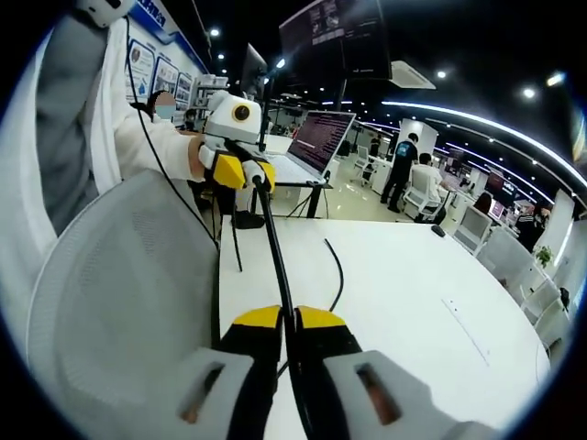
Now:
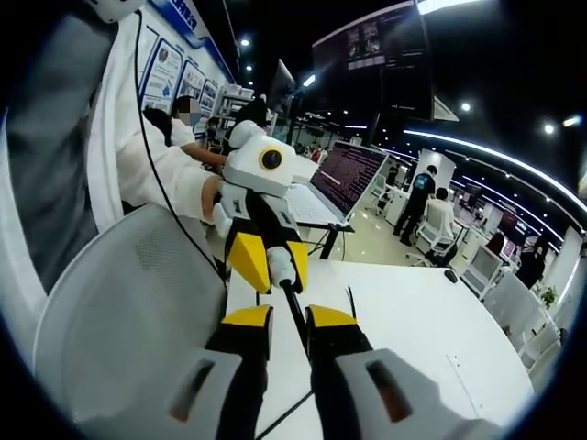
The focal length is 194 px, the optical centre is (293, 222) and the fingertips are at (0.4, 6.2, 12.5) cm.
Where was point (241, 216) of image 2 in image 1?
[221, 149]
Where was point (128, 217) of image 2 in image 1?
[125, 181]
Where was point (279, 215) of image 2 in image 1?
[251, 152]
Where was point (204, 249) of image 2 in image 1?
[194, 210]
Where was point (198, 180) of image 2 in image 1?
[184, 142]
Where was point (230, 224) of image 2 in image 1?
[213, 154]
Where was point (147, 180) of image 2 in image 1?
[140, 152]
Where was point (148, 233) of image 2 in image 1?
[144, 193]
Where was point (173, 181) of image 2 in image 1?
[163, 147]
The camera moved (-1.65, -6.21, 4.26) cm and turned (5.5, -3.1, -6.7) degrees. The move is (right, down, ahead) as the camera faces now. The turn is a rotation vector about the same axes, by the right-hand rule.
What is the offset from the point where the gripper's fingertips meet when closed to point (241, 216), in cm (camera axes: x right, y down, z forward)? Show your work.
Match in image 1: (221, 149)
Lens distortion: too large to triangulate
Estimated depth: about 16.0 cm
Right of the camera = (x - centre x) * depth / focal length = (241 - 293) * 16.0 / 194 = -4.3 cm
Down from the camera = (y - centre y) * depth / focal length = (216 - 222) * 16.0 / 194 = -0.5 cm
Offset = (right, down, depth) - fingertips = (-4.3, -0.5, 16.0) - (0.4, 6.2, 12.5) = (-4.7, -6.7, 3.5) cm
Between the fingers? no
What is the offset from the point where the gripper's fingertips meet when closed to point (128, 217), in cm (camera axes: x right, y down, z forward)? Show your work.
Match in image 1: (125, 181)
Lens distortion: too large to triangulate
Estimated depth: about 17.1 cm
Right of the camera: about -19.9 cm
Down from the camera: about -0.5 cm
Offset = (right, down, depth) - fingertips = (-19.9, -0.5, 17.1) - (0.4, 6.2, 12.5) = (-20.3, -6.7, 4.6) cm
Between the fingers? no
